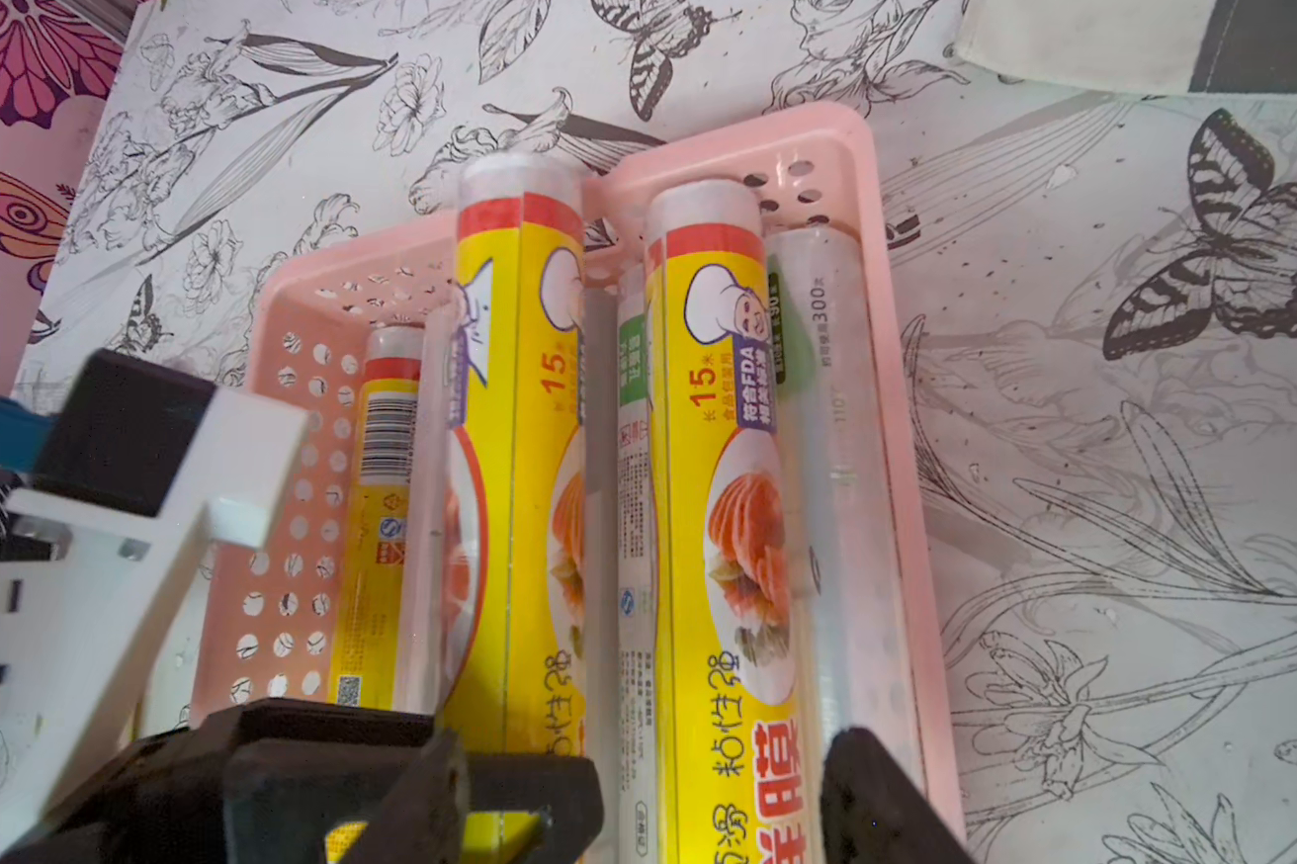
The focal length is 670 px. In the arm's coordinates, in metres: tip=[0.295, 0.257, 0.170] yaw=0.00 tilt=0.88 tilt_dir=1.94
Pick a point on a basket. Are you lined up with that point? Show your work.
Basket: pixel (800, 152)
Going straight down, the gripper lands at: (790, 716)
Gap right in the picture: about 0.014 m
Gap up in the picture: about 0.152 m
Picture right, in the arm's axes = (cos(yaw), sin(yaw)) = (cos(0.00), sin(0.00)) = (1.000, 0.000)
Picture up, in the arm's axes = (-sin(yaw), cos(yaw)) = (0.000, 1.000)
Move = gap right * picture right + gap up * picture up = 0.014 * (1.000, 0.000) + 0.152 * (0.000, 1.000) = (0.014, 0.152) m
New position = tip + move = (0.295, 0.257) + (0.014, 0.152) = (0.309, 0.409) m
Distance to move = sqrt(0.014^2 + 0.152^2) = 0.153 m
Lined up (within 0.02 m)? 0.153 >= 0.02, so no
